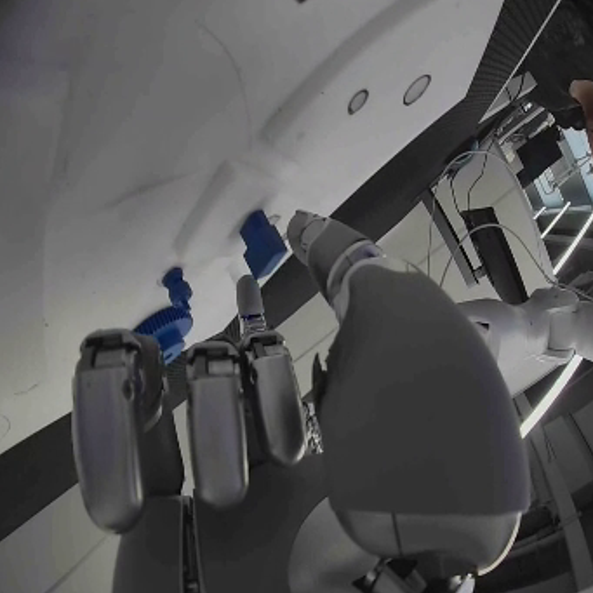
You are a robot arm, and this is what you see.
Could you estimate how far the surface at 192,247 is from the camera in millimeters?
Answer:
Along the camera's viewing axis, the surface at 192,247 is 120 mm out.
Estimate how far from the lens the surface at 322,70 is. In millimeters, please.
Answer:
The surface at 322,70 lies at roughly 80 mm from the camera.
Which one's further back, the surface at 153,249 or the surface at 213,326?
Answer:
Of the surface at 153,249 and the surface at 213,326, the camera is farther from the surface at 213,326.
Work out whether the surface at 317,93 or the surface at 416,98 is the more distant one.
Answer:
Of the surface at 317,93 and the surface at 416,98, the one farther from the camera is the surface at 416,98.
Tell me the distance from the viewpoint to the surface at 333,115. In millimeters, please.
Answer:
The depth of the surface at 333,115 is 102 mm.
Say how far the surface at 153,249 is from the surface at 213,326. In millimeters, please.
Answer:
The straight-line distance between the surface at 153,249 and the surface at 213,326 is 196 mm.
